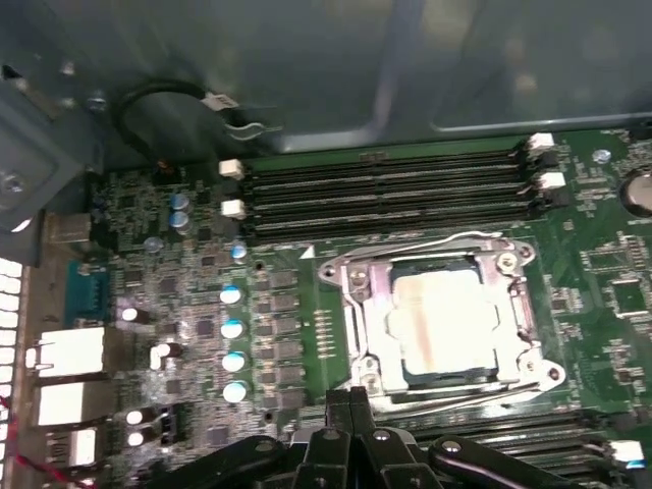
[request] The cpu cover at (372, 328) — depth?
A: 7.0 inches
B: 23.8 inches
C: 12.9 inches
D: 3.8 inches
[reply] A
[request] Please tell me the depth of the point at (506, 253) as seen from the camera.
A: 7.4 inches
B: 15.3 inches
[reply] A
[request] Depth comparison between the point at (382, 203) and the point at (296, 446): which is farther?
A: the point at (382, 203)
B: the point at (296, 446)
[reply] A
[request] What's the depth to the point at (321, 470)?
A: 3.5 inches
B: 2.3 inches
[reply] A
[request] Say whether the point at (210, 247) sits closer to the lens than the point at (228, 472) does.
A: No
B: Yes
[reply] A
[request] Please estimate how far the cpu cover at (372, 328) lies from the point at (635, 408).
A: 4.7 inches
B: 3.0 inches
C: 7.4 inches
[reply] A
